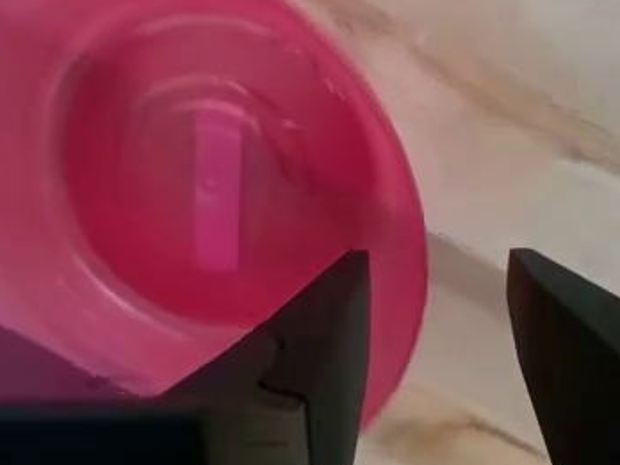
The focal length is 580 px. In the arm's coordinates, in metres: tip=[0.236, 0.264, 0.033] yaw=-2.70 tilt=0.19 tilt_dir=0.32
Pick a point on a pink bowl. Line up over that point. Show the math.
Pink bowl: pixel (122, 155)
Where the gripper would land: (469, 182)
Gap right in the picture ≈ -0.095 m
Gap up in the picture ≈ 0.005 m
Picture right, in the arm's axes = (cos(yaw), sin(yaw)) = (cos(-2.70), sin(-2.70)) = (-0.904, -0.427)
Picture up, in the arm's axes = (-sin(yaw), cos(yaw)) = (0.427, -0.904)
Move = gap right × picture right + gap up × picture up = -0.095 × (-0.904, -0.427) + 0.005 × (0.427, -0.904) = (0.088, 0.036) m
Goal = tip + move = (0.236, 0.264) + (0.088, 0.036) = (0.324, 0.300) m
Length of the move = √(0.088² + 0.036²) = 0.095 m
Lined up before the move (within 0.02 m)? 0.095 ≥ 0.02, so no
